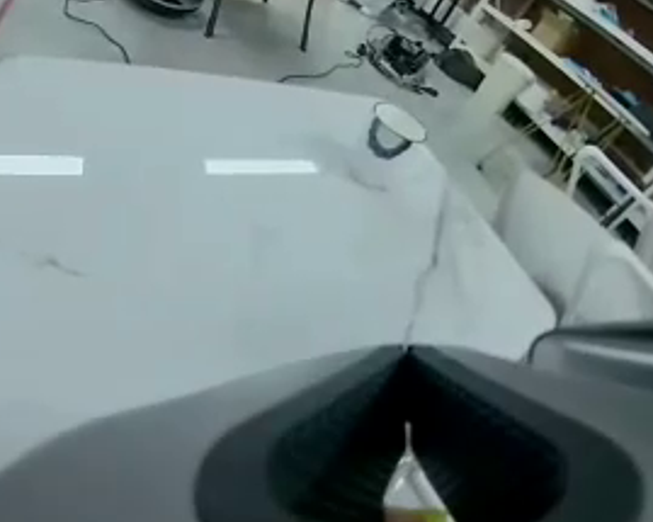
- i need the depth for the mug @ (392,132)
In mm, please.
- 391 mm
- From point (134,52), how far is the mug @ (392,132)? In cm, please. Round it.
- 113 cm
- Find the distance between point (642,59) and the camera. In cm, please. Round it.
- 166 cm
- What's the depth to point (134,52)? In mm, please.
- 1064 mm
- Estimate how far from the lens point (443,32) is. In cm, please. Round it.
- 294 cm
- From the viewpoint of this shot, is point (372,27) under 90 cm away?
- no
